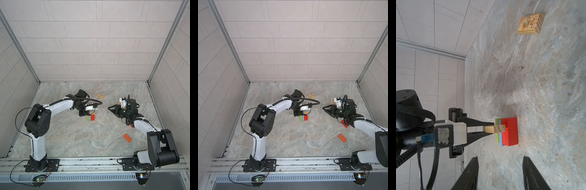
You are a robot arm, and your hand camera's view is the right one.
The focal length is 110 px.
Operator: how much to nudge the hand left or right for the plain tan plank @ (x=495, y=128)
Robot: 9 mm to the left
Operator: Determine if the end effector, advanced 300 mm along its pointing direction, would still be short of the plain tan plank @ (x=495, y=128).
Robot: No
